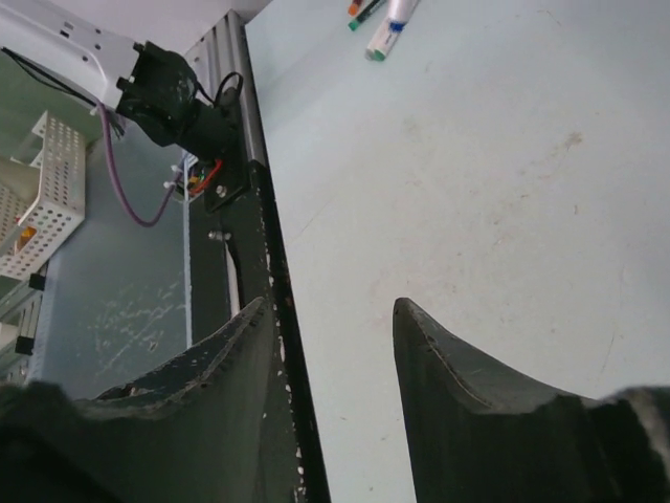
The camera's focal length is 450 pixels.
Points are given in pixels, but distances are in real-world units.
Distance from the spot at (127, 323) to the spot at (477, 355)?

57.8 centimetres

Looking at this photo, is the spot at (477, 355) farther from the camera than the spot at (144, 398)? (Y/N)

Y

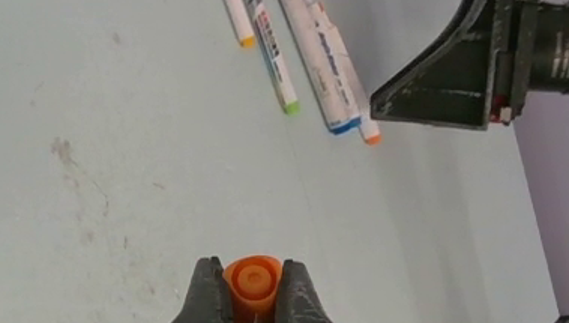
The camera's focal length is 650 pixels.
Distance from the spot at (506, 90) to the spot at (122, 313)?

29.1 centimetres

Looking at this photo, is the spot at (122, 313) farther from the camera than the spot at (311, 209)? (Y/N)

N

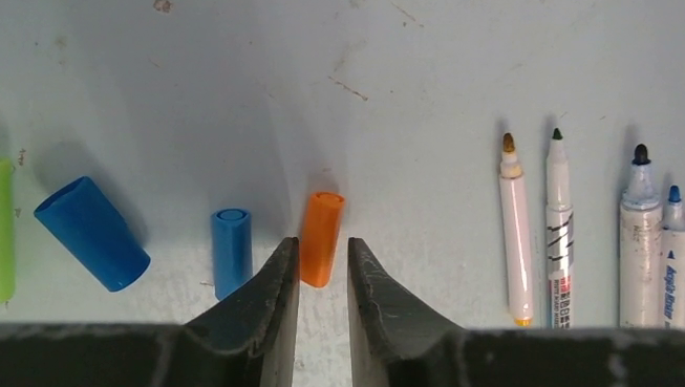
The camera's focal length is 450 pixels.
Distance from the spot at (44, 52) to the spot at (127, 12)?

2.3 centimetres

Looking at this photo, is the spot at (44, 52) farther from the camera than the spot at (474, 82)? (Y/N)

N

